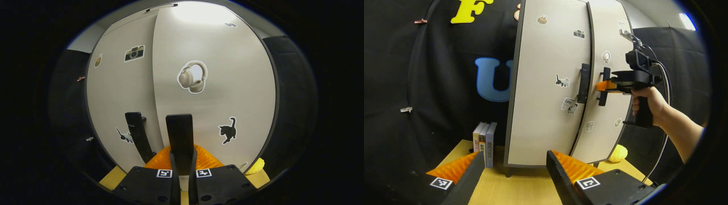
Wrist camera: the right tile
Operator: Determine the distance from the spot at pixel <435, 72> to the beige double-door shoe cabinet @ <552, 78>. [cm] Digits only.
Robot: 75.9
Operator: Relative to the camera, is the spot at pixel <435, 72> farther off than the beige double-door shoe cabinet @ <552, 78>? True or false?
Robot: True
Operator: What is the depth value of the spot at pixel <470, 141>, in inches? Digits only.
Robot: 30.2
